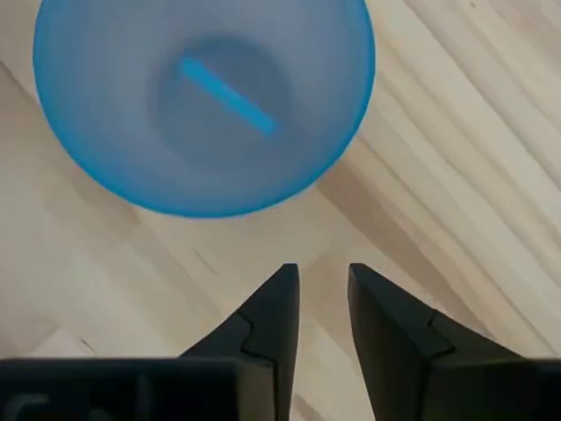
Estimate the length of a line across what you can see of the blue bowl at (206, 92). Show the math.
Real span ≈ 15.8 cm
Edge pixels: (43, 108), (366, 108)
Apparent span = 366 - 43 = 323 px
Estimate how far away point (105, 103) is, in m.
0.22
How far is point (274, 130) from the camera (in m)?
0.26
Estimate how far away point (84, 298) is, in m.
0.26
